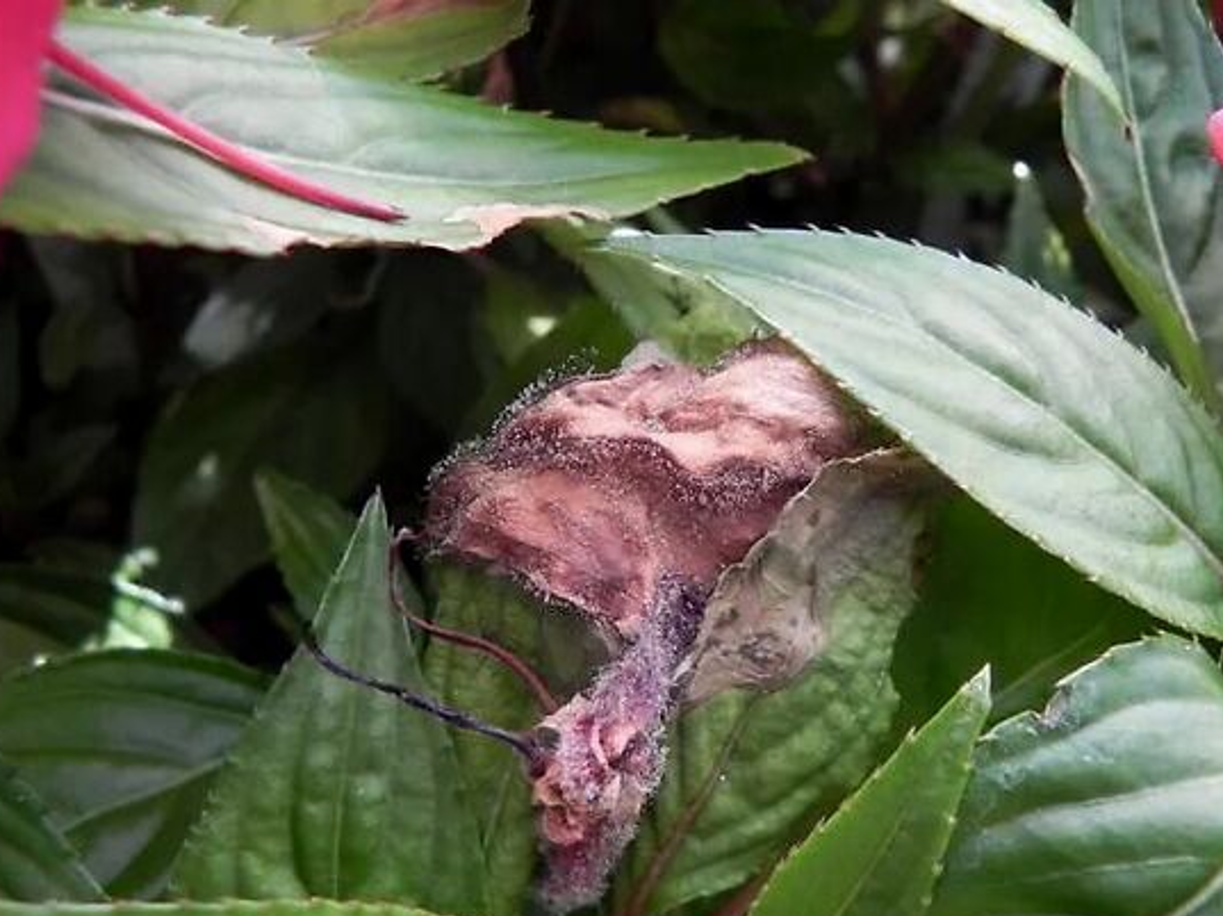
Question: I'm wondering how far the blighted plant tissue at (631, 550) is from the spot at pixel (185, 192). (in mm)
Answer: Roughly 60 millimeters.

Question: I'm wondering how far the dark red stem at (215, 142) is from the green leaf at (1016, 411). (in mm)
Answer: Roughly 84 millimeters.

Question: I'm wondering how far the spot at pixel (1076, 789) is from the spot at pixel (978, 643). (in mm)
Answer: Roughly 36 millimeters.

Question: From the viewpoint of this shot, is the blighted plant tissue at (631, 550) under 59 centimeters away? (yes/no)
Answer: yes

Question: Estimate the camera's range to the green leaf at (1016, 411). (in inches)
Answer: Roughly 10.7 inches.

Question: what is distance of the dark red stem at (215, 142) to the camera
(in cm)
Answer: About 25.1 centimeters from the camera.

